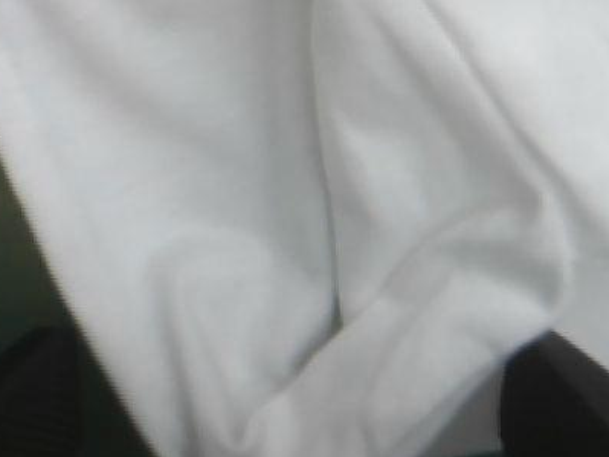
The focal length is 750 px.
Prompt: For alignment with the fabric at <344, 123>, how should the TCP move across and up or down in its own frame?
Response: 7 millimeters to the right, then 40 millimeters up

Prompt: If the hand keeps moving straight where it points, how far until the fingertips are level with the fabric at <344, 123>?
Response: ~7 millimeters

